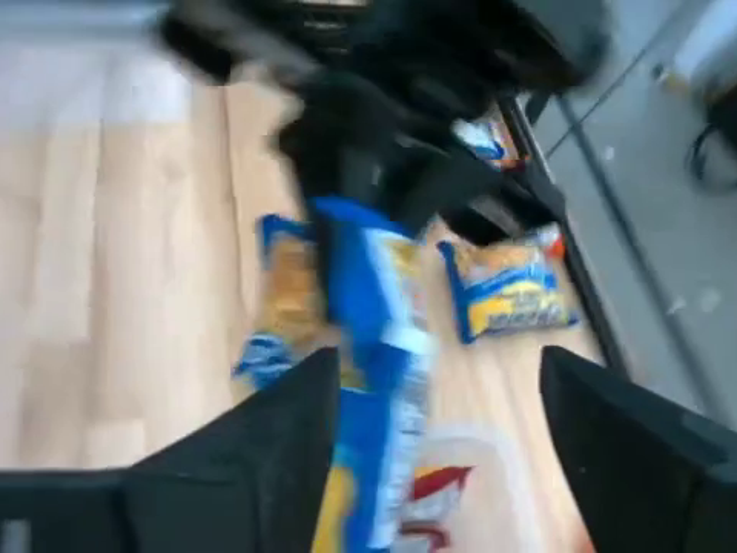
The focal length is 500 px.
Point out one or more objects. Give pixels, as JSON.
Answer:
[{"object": "packet", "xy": [372, 354]}]

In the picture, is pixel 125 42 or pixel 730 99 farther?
pixel 730 99

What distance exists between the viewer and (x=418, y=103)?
19.5 centimetres

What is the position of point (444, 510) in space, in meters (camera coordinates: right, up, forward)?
(0.054, -0.165, 0.346)

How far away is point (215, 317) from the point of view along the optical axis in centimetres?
49.3

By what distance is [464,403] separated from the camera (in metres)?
0.504

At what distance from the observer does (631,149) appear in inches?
84.42

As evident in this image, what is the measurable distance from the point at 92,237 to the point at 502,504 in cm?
47.5

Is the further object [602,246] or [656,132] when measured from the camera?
[656,132]

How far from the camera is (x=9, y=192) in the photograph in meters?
0.512

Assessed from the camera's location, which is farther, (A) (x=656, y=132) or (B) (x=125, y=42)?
(A) (x=656, y=132)

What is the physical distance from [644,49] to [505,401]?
2.798 metres

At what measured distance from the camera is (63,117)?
0.554 metres

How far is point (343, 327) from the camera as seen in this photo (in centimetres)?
16.0

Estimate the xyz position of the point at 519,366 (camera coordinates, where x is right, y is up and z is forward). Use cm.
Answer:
(16.6, -9.8, 53.6)

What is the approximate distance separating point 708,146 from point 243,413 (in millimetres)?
2768

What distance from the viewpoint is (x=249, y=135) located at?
60.9 cm

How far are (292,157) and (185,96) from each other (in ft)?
1.618
